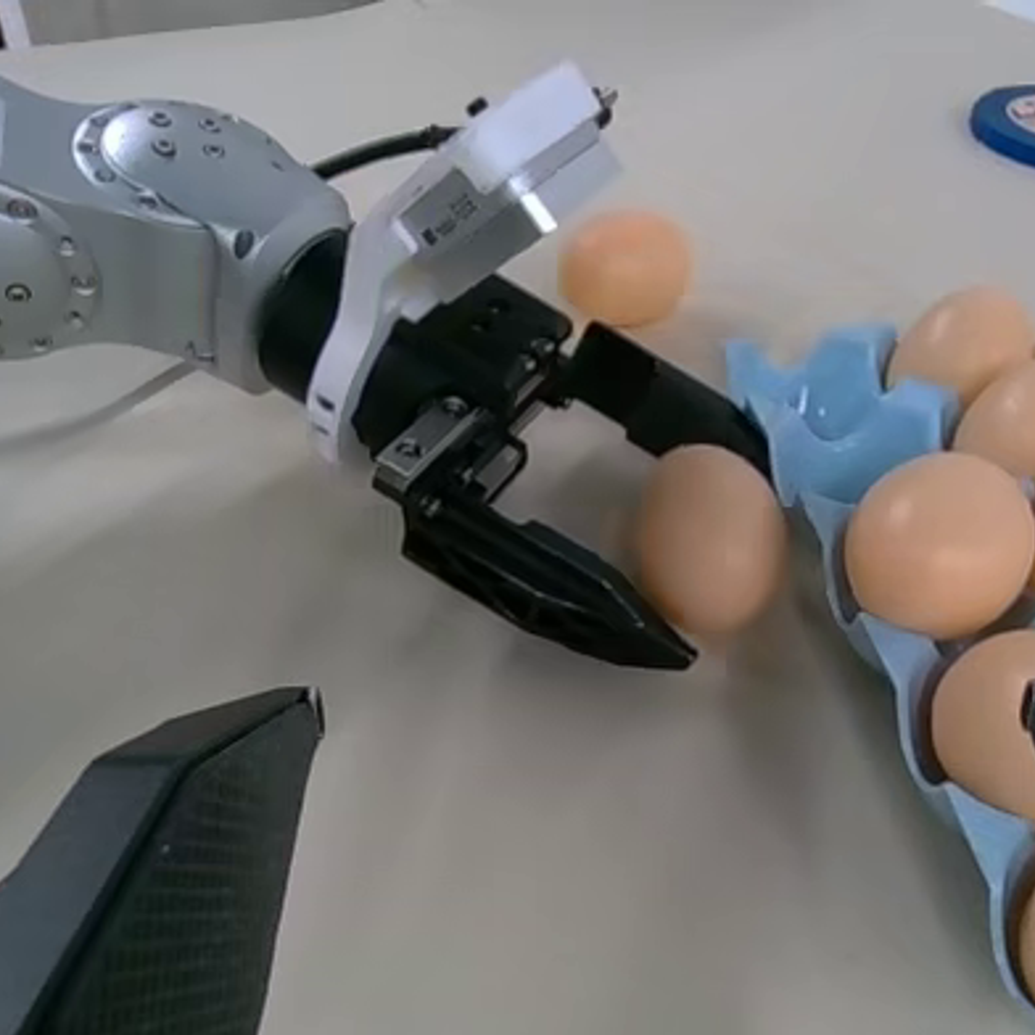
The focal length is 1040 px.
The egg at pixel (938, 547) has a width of 1.6 inches.
